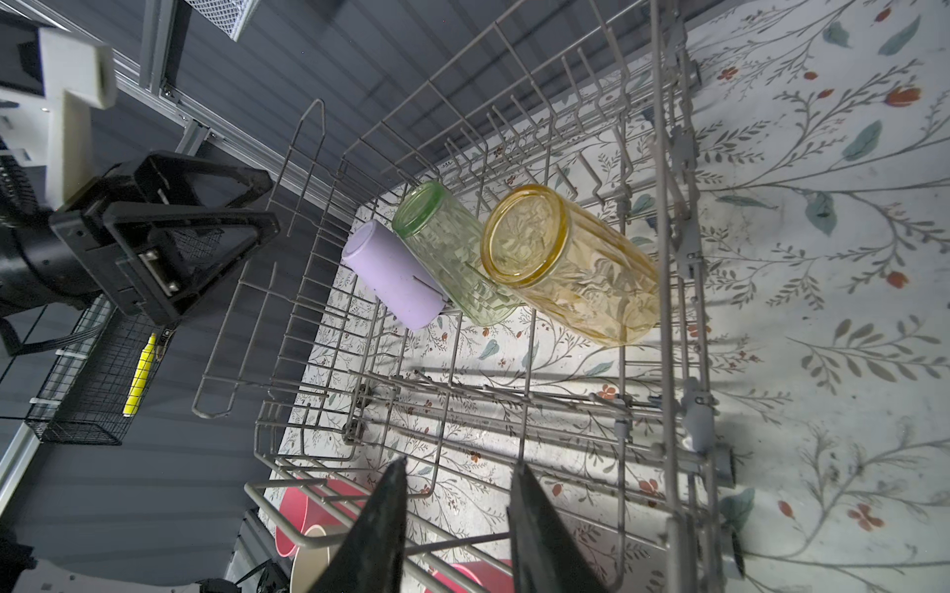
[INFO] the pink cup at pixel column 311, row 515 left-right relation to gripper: Left
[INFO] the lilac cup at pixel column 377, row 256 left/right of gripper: Left
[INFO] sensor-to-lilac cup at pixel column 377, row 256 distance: 383 mm
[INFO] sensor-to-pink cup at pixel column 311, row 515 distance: 392 mm
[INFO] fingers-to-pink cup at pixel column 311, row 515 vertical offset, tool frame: 308 mm down
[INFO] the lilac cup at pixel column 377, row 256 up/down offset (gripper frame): 50 mm down
